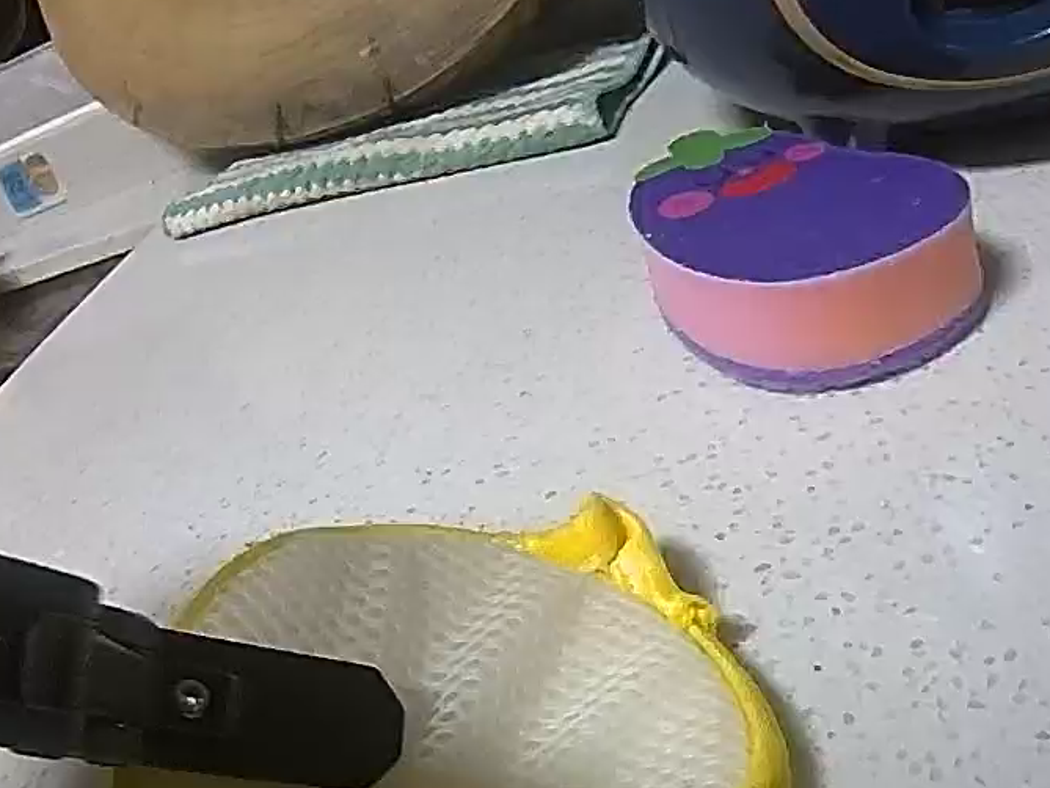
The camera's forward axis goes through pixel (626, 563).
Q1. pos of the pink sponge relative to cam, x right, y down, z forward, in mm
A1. (30, -63, 257)

